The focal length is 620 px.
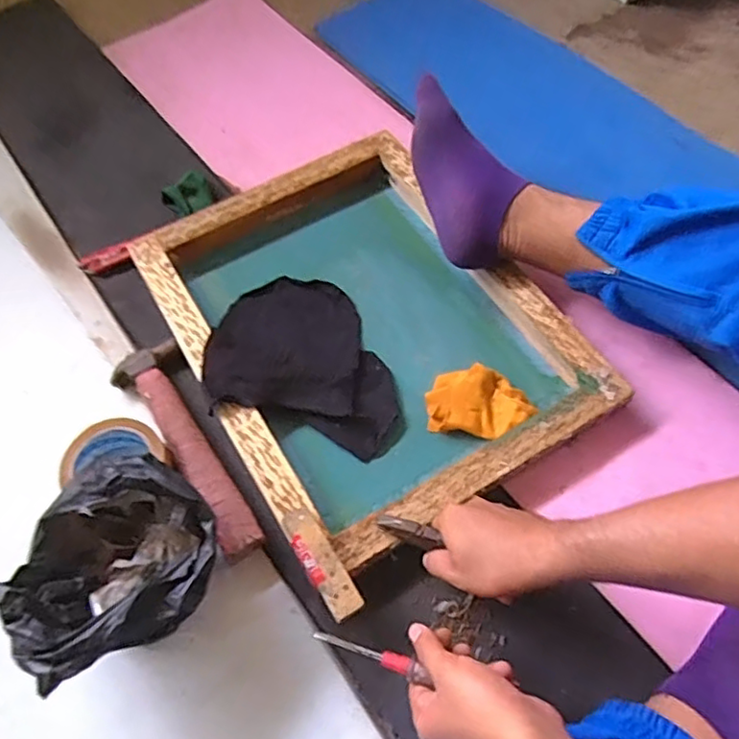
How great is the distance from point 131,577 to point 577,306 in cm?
52.7

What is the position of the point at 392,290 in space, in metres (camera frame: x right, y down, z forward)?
(0.027, -0.095, 0.743)

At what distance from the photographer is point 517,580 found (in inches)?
18.63

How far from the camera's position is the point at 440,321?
72.7 cm

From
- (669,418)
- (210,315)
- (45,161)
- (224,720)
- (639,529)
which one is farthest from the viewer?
(45,161)

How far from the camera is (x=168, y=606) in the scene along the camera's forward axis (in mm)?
483

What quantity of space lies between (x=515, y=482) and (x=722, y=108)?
2.203 ft

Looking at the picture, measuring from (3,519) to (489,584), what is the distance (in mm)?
477

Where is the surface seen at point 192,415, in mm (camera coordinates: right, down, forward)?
(-183, 47, 643)

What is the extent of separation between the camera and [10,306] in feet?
2.440

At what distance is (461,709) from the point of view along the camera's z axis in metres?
0.442

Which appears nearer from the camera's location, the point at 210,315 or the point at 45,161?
the point at 210,315

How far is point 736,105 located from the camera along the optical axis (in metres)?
0.920

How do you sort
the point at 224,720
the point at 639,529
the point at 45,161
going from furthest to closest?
the point at 45,161, the point at 224,720, the point at 639,529

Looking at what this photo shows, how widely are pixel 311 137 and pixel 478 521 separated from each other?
608mm

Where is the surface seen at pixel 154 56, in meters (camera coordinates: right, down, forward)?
(-0.322, -0.471, 0.933)

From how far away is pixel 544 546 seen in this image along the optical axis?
0.462m

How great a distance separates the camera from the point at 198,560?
50.6cm

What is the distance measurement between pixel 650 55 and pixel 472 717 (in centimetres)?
98.6

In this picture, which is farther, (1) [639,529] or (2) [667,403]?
(2) [667,403]

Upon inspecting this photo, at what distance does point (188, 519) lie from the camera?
0.519m

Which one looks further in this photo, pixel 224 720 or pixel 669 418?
pixel 669 418

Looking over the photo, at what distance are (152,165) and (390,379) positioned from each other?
0.458 metres
